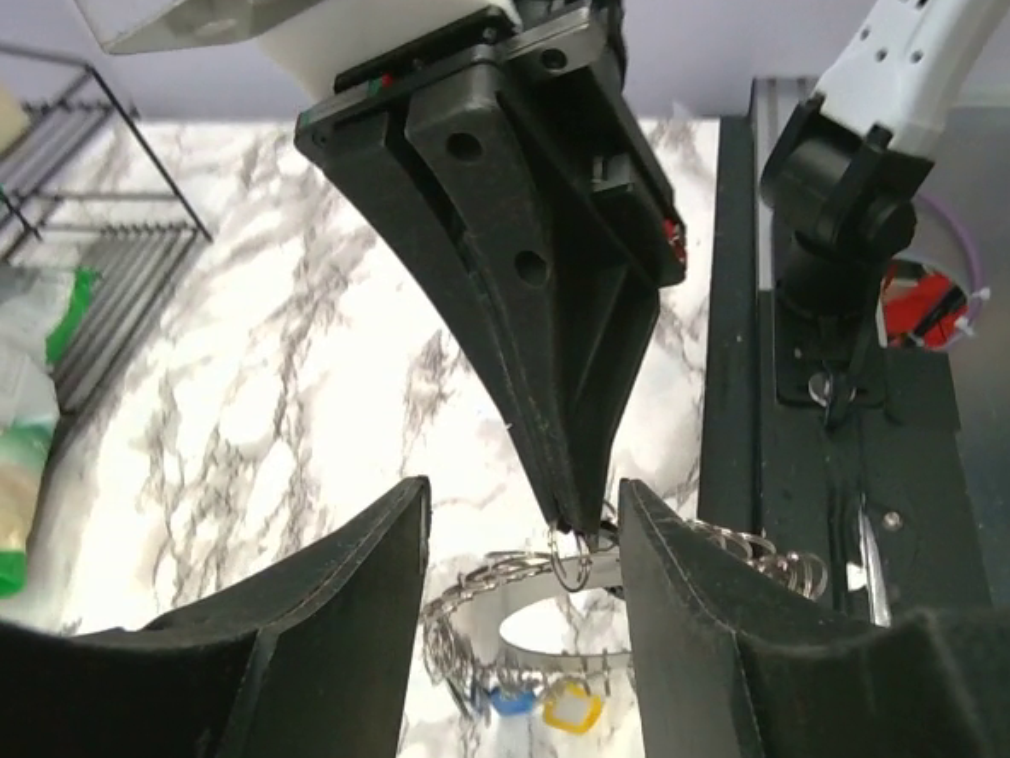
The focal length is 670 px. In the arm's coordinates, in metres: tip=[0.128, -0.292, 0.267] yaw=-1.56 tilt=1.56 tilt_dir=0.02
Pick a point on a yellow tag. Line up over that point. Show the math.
Yellow tag: at (577, 712)
Where the gripper would land: (601, 749)
Offset right in the picture ~ -0.011 m
Offset up in the picture ~ 0.016 m
Picture right, in the arm's axes = (cos(yaw), sin(yaw)) = (cos(-1.56), sin(-1.56)) = (0.011, -1.000)
Picture up, in the arm's axes = (-sin(yaw), cos(yaw)) = (1.000, 0.011)
Move = offset right * picture right + offset up * picture up = -0.011 * (0.011, -1.000) + 0.016 * (1.000, 0.011) = (0.016, 0.011) m
Target = tip + move = (0.128, -0.292) + (0.016, 0.011) = (0.144, -0.281) m
Length of the move = sqrt(0.016**2 + 0.011**2) = 0.019 m
Lined up to begin with (within 0.02 m)? 0.019 < 0.02, so yes
